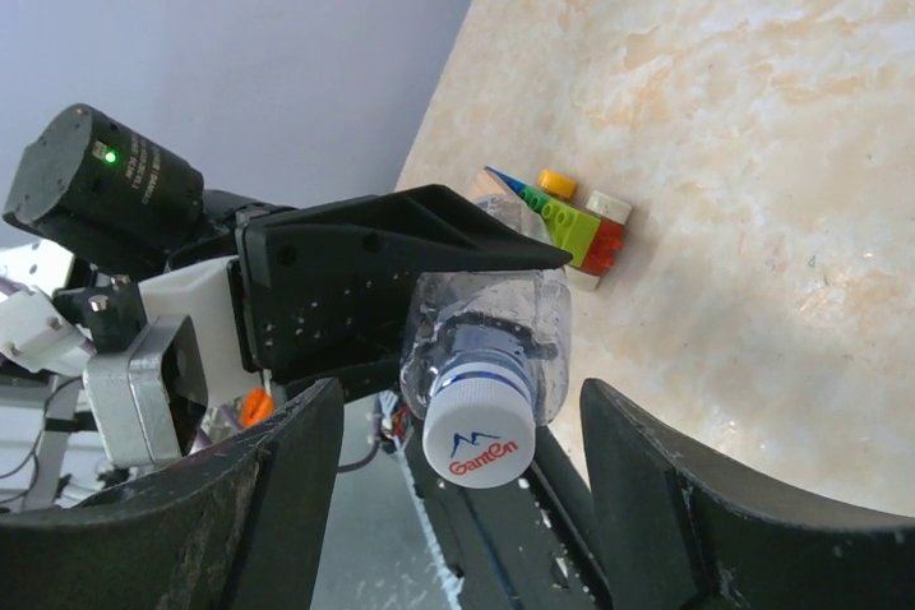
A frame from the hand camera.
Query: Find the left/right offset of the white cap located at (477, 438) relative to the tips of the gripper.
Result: right by 4 mm
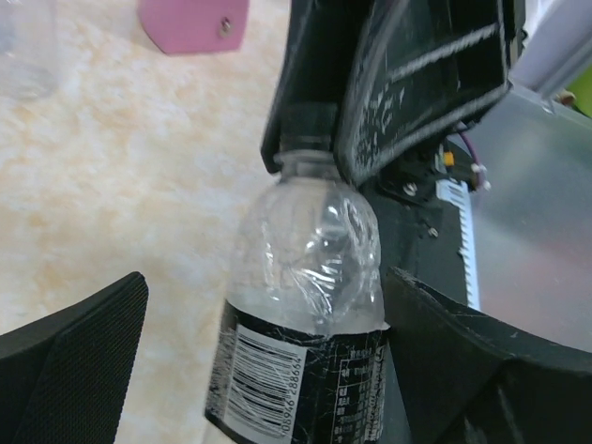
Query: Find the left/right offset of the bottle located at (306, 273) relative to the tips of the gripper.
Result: right by 13 mm
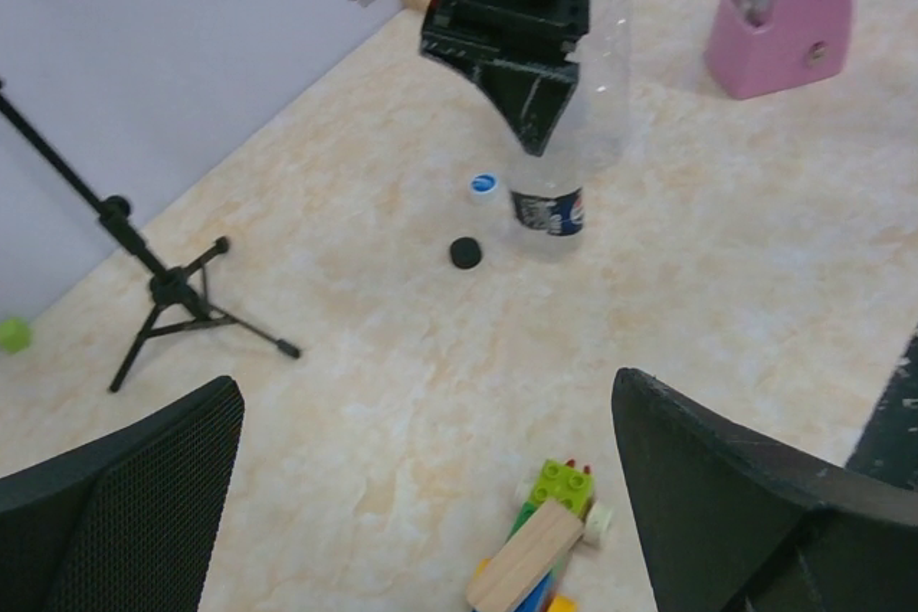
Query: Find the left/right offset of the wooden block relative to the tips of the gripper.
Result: right by 59 mm
